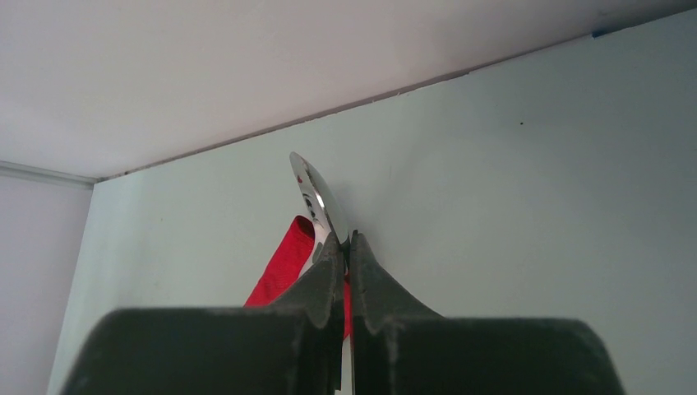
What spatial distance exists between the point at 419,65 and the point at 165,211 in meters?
0.431

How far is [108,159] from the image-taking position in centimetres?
62.2

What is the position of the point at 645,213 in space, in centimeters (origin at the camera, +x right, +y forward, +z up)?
(12.3, 14.6, -0.7)

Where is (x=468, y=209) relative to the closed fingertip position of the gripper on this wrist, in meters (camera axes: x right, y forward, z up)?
(0.068, 0.050, 0.010)

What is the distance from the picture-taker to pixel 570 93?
0.574 ft

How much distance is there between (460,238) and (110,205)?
76.4 centimetres

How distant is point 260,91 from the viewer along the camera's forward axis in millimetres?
283

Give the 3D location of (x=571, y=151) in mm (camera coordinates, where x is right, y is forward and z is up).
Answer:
(106, 170, 22)

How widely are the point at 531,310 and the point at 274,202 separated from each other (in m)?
0.230

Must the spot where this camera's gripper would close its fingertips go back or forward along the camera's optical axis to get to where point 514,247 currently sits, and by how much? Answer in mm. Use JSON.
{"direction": "forward", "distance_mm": 29}

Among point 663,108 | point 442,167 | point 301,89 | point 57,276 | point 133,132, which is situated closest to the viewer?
point 663,108

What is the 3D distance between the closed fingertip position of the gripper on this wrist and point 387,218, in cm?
9.1

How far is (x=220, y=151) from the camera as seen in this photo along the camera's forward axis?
42.4cm

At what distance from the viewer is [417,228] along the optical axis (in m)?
0.220

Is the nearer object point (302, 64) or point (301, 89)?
point (302, 64)

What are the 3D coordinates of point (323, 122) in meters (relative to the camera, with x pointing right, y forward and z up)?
(-0.024, 0.302, 0.064)

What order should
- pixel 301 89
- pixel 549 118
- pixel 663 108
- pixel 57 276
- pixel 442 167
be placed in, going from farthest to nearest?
pixel 57 276, pixel 301 89, pixel 442 167, pixel 549 118, pixel 663 108

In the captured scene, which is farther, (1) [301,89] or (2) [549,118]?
(1) [301,89]

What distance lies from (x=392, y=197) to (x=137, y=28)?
7.39 inches

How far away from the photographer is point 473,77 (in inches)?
8.37

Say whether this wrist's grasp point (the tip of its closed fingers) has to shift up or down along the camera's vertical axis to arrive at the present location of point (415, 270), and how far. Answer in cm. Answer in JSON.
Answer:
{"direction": "down", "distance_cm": 2.7}

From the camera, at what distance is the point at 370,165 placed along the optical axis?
256 mm

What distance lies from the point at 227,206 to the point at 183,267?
112 millimetres

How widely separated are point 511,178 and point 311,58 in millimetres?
141

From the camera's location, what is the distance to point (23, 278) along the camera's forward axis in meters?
0.819

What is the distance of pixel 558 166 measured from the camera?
0.565 feet

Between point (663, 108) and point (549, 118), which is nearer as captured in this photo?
point (663, 108)
